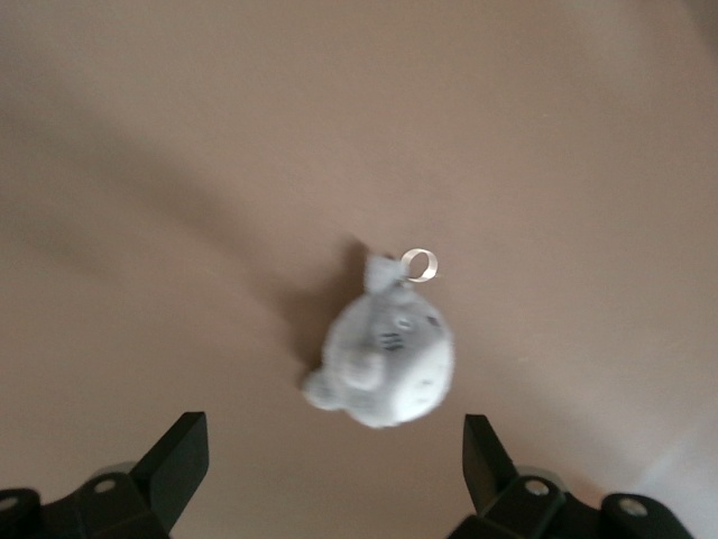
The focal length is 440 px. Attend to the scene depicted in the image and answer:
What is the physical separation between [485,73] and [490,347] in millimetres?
208

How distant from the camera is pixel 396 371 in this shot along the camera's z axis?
25.2cm

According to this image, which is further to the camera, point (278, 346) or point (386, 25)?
point (278, 346)

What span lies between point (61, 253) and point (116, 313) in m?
0.045

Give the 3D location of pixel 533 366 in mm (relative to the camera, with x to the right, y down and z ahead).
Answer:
(150, 81, 380)

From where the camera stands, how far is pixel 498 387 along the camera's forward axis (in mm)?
376

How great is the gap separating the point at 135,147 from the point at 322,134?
10.6 centimetres

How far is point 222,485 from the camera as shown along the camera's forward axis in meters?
0.321

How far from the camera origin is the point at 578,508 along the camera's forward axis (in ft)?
0.343

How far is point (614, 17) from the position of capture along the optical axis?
0.300 meters

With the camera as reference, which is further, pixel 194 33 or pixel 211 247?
pixel 211 247

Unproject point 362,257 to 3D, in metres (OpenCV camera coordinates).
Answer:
(0.000, -0.011, 0.299)

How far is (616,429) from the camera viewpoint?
44.5 centimetres

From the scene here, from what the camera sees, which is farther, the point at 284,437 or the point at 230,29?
the point at 284,437

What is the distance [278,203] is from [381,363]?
116 millimetres

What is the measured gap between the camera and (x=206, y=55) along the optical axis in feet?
0.769

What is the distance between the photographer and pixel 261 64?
0.244 m
